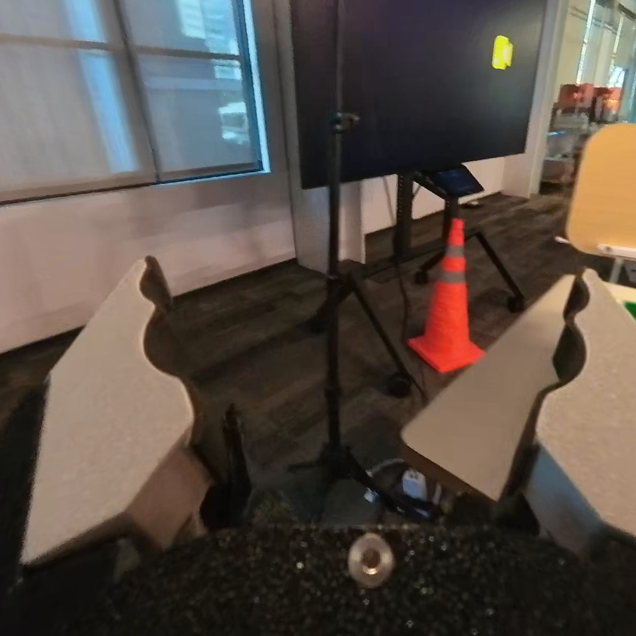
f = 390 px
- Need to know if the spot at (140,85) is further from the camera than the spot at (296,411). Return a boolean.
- True
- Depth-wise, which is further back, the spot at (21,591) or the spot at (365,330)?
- The spot at (365,330).
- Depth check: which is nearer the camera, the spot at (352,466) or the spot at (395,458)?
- The spot at (352,466).
